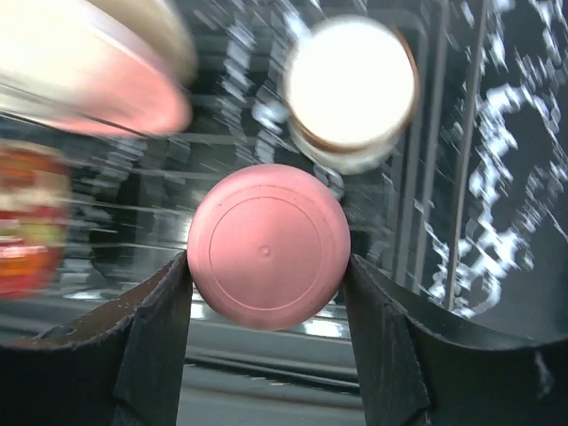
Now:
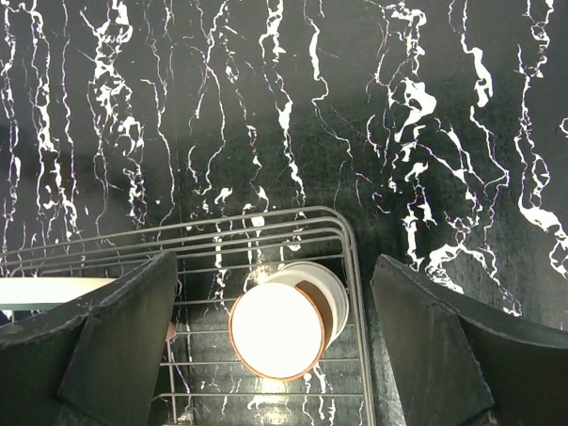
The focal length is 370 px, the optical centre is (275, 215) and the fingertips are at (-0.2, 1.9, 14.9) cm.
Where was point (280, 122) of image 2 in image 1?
out of view
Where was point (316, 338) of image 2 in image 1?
[404, 98]
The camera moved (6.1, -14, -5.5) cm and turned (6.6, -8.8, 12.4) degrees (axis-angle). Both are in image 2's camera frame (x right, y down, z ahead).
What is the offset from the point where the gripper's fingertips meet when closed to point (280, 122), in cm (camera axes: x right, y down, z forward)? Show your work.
In image 1: out of view, so can't triangulate
Estimated depth ≈ 37.0 cm
Right of the camera = (x - centre x) × depth / focal length = (280 - 275) × 37.0 / 370 = 0.5 cm
Down from the camera = (y - centre y) × depth / focal length = (122 - 215) × 37.0 / 370 = -9.3 cm
From the fingertips = (right, down, depth) - fingertips = (0.5, -9.3, 37.0) - (-0.2, 1.9, 14.9) = (0.7, -11.2, 22.1) cm
Between the fingers? no
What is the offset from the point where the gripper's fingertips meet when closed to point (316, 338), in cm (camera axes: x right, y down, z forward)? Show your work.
In image 1: (404, 98)
Lens distortion: small
Without the rotation = (404, 98) rotated by (-6.6, 8.8, -12.4) degrees = (440, 106)
Disparity in y = 106 - 338 = -232 px
Pixels from centre = 106 - 215 = -109 px
Depth = (focal length × move down - pixels from centre × move ahead) / disparity = (370 × (-14) - (-109) × (-5.5)) / (-232) = (-5180 - 599.5) / (-232) = -5779.5 / (-232) = 24.9 cm
Right of the camera = (x - centre x) × depth / focal length = (316 - 275) × 24.9 / 370 = 2.8 cm
Down from the camera = (y - centre y) × depth / focal length = (338 - 215) × 24.9 / 370 = 8.3 cm
From the fingertips = (right, down, depth) - fingertips = (2.8, 8.3, 24.9) - (-0.2, 1.9, 14.9) = (3.0, 6.4, 10.0) cm
Between the fingers? no
